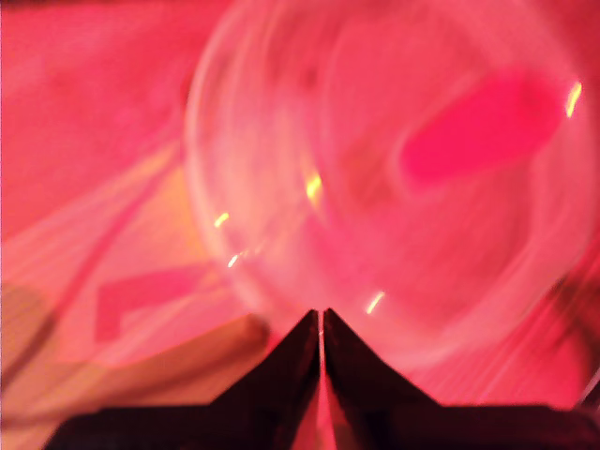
Say the depth of the blurred lid at (375, 187). Answer in a sentence.
Answer: The depth is 20 cm.
What's the distance to the spot at (402, 106) from the camera position? Tell me briefly.
Answer: Roughly 21 cm from the viewpoint.
For this image, determine the depth of the spot at (566, 250). Tell me briefly.
Answer: Maybe 25 cm.
Which of these two is further from the camera: the spot at (272, 187), the spot at (446, 374)? Answer in a sentence.
Answer: That would be the spot at (446, 374).
How far away from the viewer does the spot at (46, 350) sit? Tell me briefly.
Answer: Around 14 cm.
